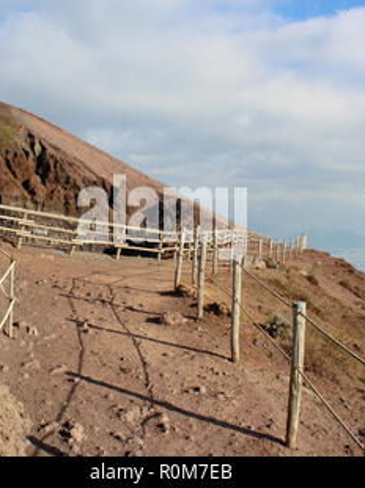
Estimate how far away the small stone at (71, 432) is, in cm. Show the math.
Edge pixels: (60, 430), (85, 430)
Physical span ≈ 26.1 cm
Apparent span = 85 − 60 = 25 px
Focal length ≈ 510 px
Distance = focal length × physical span ÷ apparent span = 510 × 26.1 ÷ 25 = 532.4 cm
